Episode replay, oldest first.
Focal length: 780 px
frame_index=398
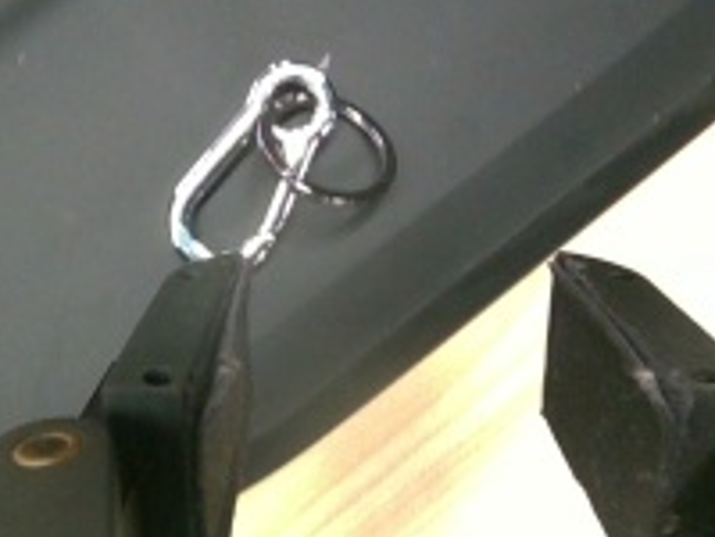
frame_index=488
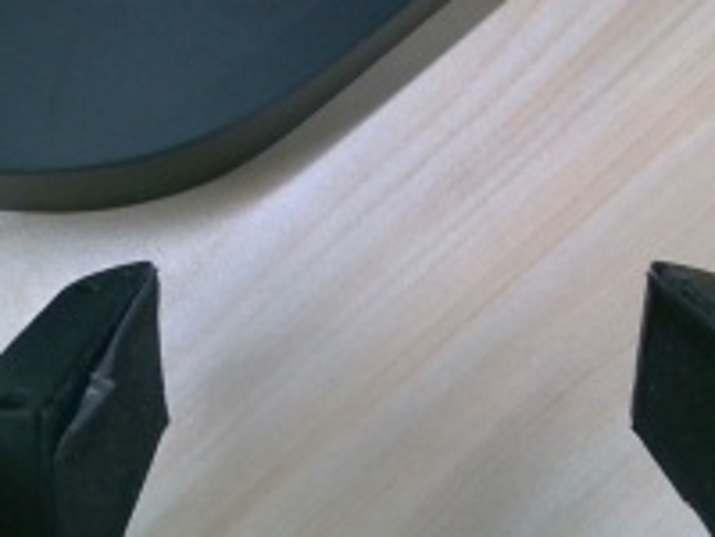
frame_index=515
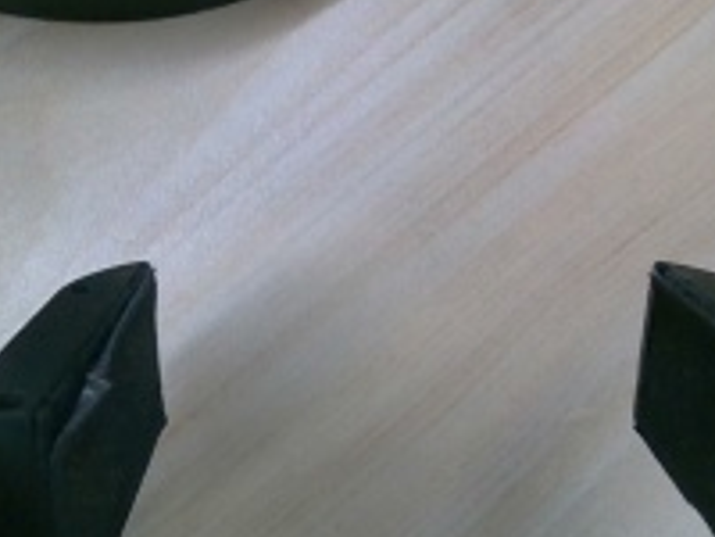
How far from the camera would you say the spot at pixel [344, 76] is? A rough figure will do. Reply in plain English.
I'd estimate 15 cm.
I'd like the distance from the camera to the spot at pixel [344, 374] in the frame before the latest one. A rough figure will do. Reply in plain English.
It's about 16 cm away.
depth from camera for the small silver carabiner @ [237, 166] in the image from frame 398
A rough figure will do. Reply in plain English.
It's roughly 17 cm from the lens.
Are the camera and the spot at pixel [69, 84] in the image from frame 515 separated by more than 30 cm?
no
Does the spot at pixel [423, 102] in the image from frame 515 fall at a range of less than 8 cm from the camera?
no
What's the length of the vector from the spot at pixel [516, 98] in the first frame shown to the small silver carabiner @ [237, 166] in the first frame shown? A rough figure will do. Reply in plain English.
Around 7 cm, point to point.
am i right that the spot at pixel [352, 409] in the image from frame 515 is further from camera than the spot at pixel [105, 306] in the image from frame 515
yes
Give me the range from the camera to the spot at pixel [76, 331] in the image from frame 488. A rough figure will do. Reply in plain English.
Close to 8 cm.
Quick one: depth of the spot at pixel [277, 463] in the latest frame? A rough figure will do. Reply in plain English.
Estimated at 13 cm.
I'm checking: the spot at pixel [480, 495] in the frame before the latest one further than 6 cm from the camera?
yes
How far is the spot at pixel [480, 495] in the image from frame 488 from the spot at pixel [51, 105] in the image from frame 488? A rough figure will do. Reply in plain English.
Estimated: 12 cm.
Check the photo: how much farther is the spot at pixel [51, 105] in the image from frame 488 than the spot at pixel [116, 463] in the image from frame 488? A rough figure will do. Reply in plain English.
8 cm farther.
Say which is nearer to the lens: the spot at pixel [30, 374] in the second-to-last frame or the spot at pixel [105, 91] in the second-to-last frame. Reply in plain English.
The closer one is the spot at pixel [30, 374] in the second-to-last frame.
